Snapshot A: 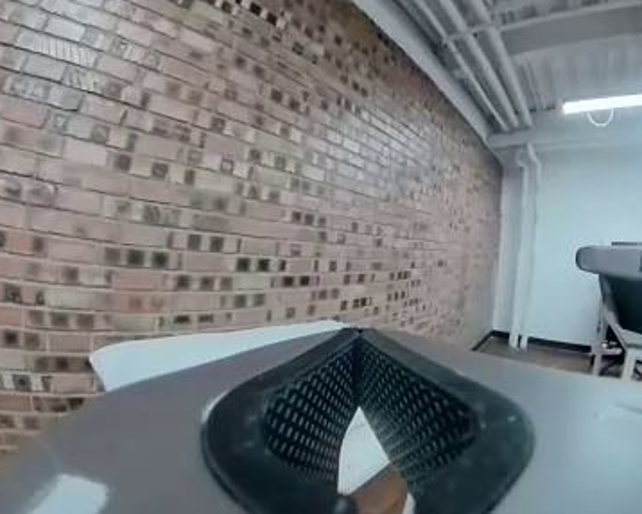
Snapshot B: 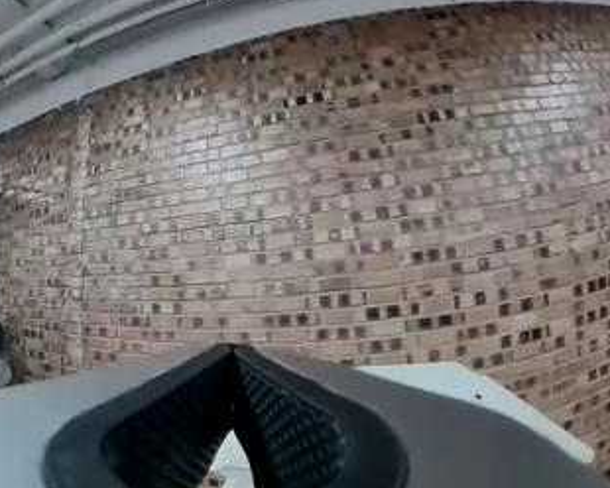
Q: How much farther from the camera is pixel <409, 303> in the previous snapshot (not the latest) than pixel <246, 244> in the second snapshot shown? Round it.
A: 45 centimeters
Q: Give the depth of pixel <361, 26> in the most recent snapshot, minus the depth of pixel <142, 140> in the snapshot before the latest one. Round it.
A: 57 centimeters
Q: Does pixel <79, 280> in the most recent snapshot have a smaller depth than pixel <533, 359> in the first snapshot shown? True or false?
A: true
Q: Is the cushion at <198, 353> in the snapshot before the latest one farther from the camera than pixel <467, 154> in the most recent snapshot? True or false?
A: false
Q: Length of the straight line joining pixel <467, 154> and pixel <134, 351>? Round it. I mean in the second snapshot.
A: ~162 centimeters
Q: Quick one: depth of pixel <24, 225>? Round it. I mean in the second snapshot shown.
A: ~130 centimeters
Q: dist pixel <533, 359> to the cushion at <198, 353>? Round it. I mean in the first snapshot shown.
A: ~319 centimeters
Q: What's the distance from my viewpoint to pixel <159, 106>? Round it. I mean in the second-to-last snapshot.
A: ~62 centimeters
